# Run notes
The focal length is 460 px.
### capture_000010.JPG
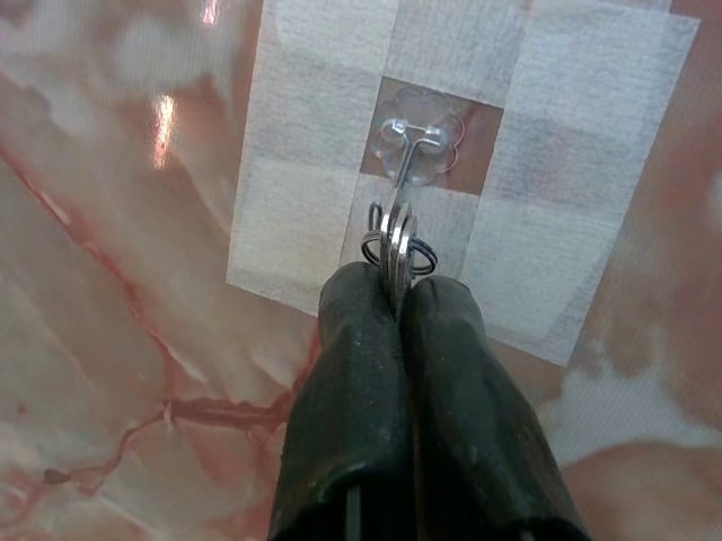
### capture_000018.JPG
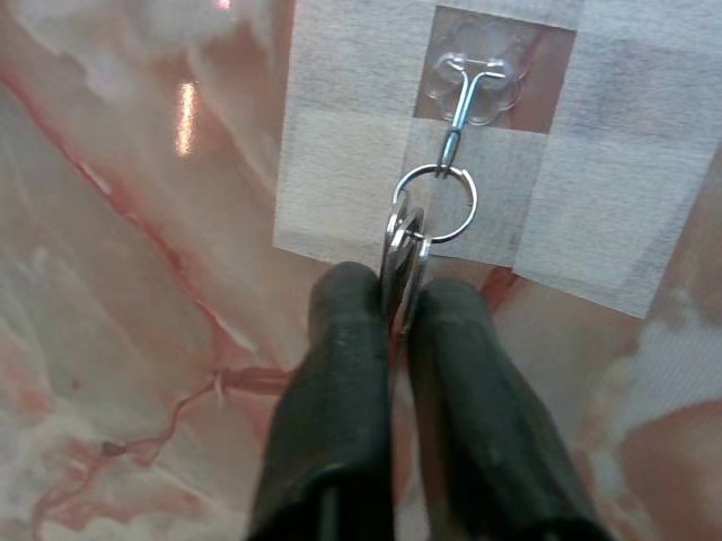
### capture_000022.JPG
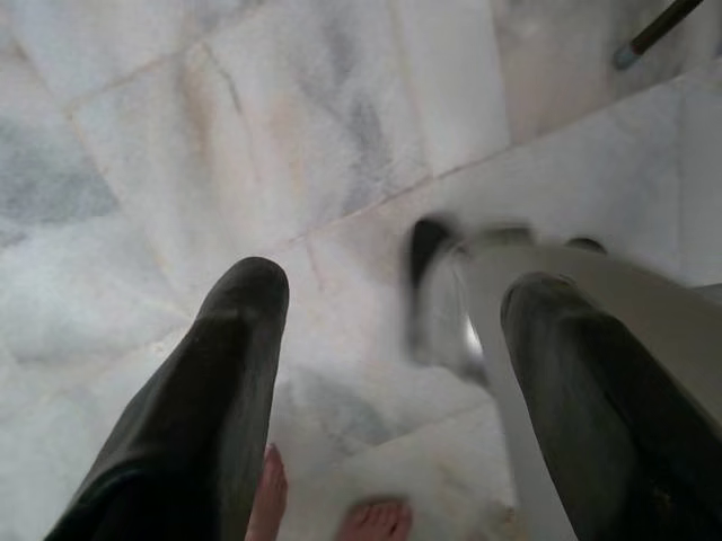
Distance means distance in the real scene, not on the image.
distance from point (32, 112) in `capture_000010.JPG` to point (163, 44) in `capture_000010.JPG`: 53 mm.
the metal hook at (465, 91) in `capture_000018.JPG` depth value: 108 mm.
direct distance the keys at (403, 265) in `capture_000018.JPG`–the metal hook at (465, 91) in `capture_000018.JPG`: 44 mm.
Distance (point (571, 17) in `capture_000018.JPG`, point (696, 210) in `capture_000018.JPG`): 52 mm.
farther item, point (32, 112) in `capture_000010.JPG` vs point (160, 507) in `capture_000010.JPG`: Point (160, 507) in `capture_000010.JPG`.
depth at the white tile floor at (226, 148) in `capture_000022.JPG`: 607 mm.
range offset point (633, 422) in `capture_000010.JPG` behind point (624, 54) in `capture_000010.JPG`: 28 mm.
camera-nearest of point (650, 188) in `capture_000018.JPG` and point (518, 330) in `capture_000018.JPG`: Point (650, 188) in `capture_000018.JPG`.
